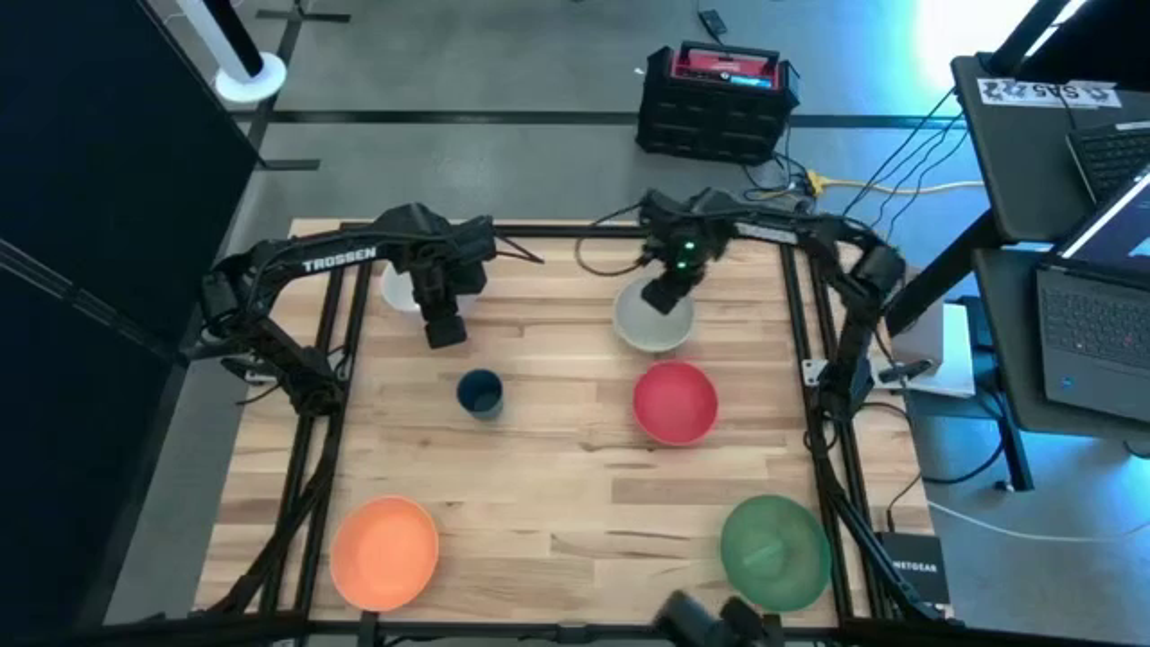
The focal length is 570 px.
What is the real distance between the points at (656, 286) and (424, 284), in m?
0.389
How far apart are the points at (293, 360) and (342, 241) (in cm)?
24.5
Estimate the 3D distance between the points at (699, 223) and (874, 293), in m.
0.254
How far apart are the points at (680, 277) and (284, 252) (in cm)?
61.5
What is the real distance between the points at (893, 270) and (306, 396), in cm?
87.7
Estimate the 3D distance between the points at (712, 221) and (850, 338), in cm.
26.2
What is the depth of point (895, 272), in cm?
71.4
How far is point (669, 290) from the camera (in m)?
0.986
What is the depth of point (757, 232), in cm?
79.0
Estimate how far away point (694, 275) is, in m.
0.987
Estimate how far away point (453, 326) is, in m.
0.890
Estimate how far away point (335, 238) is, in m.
0.715
